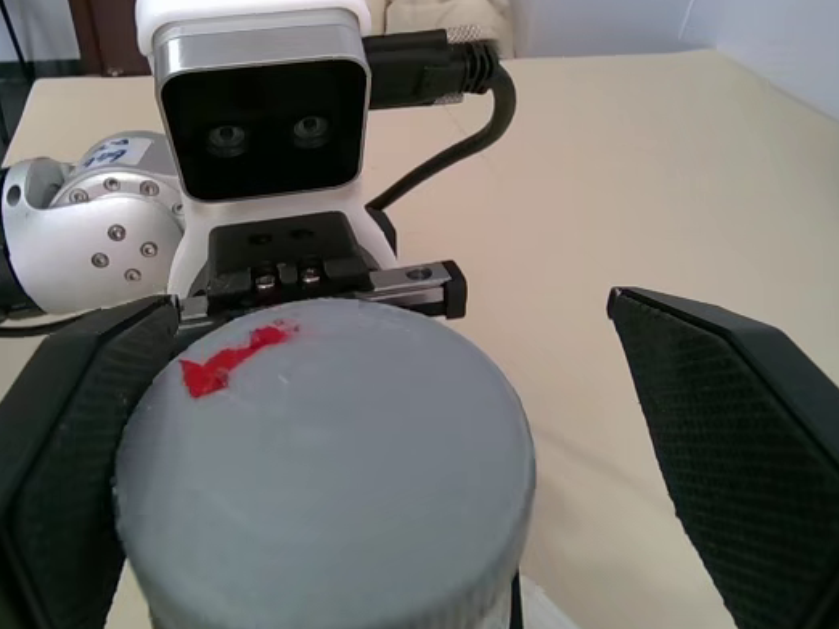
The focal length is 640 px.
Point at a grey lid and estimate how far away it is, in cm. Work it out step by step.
Location: (338, 497)
Endpoints: (116, 471), (532, 471)
Size in pixels = 532 − 116 = 416 px
Actual size ≈ 4.6 cm
Distance = focal length × actual size ÷ size in pixels = 640 × 4.6 ÷ 416 = 7.1 cm
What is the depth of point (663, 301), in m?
0.089
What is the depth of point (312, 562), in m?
0.061
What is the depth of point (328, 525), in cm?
6.4
